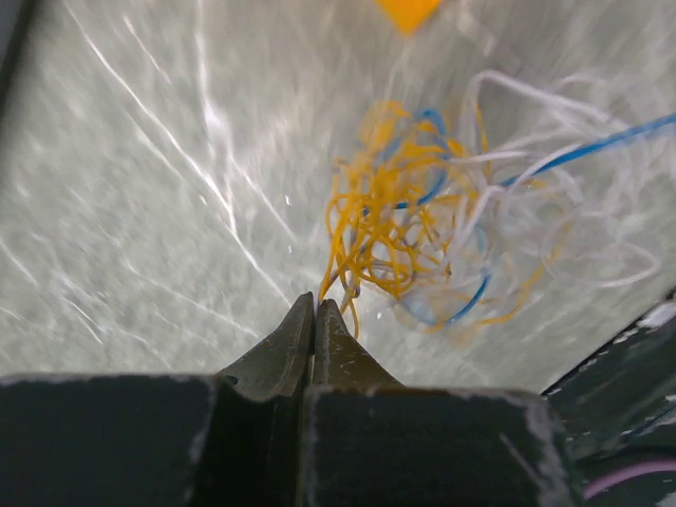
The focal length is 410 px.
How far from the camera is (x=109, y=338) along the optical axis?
284 millimetres

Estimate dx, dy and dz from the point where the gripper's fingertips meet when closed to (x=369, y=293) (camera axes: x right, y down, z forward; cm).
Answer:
(2.6, 0.5, 10.3)

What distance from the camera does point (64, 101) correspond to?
0.227 meters

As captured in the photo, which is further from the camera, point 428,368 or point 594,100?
point 428,368

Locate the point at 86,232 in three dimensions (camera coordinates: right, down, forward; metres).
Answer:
(-0.156, -0.015, 0.256)

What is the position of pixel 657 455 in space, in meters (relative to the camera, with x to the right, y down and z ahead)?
(0.209, 0.130, 0.267)

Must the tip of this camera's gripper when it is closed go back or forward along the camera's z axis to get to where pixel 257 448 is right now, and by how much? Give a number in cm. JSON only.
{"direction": "back", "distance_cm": 9.7}

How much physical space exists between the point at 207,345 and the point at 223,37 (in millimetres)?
188

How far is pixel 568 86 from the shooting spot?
20.1cm

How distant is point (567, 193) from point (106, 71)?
0.840 ft

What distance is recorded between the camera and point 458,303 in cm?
24.9

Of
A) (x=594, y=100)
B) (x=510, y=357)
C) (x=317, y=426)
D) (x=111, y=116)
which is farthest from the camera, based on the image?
(x=510, y=357)

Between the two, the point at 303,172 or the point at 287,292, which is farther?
the point at 287,292

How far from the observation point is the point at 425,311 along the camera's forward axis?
0.253 metres

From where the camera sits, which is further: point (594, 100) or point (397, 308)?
point (397, 308)

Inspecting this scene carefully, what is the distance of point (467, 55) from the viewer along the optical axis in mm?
201

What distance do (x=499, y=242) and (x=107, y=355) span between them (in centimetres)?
27.1

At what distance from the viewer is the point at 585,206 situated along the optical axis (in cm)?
22.2

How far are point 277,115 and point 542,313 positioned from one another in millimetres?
191

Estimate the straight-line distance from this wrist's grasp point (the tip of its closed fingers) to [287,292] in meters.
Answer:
0.111

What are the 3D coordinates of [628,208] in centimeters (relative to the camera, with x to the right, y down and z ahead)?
(15.7, -2.6, 22.0)

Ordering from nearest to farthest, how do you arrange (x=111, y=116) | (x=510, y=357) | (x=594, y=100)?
(x=594, y=100), (x=111, y=116), (x=510, y=357)

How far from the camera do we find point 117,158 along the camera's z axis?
0.776 ft

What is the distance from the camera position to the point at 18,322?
11.26 inches

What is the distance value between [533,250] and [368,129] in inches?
4.55

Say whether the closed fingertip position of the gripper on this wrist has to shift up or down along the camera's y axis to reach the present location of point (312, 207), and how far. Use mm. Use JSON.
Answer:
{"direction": "up", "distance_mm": 45}

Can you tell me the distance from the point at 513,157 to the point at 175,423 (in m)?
0.221
